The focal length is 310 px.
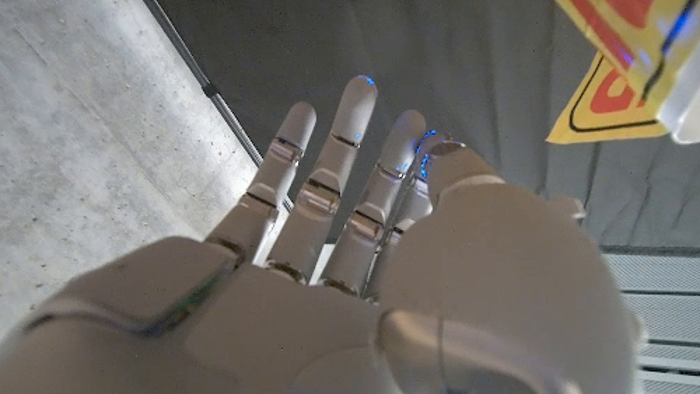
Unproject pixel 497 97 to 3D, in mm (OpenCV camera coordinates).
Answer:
(267, -165, 566)

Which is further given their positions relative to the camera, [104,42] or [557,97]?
[104,42]

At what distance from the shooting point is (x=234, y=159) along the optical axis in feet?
2.989

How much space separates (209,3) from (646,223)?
977 millimetres

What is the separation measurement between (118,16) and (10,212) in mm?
389

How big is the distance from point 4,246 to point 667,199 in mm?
1139

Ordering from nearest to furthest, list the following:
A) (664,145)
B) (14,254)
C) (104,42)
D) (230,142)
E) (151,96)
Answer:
(14,254), (664,145), (104,42), (151,96), (230,142)

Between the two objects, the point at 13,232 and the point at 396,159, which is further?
the point at 13,232

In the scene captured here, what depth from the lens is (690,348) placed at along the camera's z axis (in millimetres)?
1001

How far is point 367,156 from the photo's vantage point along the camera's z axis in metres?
0.748

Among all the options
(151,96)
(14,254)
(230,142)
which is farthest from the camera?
(230,142)

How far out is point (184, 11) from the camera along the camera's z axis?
0.632 m

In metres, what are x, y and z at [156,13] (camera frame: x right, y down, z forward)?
(-0.386, -0.336, 0.648)

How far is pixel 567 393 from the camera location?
0.043 m

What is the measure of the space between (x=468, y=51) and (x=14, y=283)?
30.71 inches

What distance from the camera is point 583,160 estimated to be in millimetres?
597

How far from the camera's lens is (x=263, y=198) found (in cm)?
12.6

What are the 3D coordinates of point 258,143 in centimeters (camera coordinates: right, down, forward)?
(-23.8, -12.6, 82.4)

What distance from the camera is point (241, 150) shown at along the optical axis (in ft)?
3.075

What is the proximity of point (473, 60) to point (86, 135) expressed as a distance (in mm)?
692

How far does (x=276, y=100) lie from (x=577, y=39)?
22.15 inches

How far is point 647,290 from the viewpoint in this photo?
3.497 ft

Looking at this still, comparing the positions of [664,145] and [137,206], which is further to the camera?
[137,206]
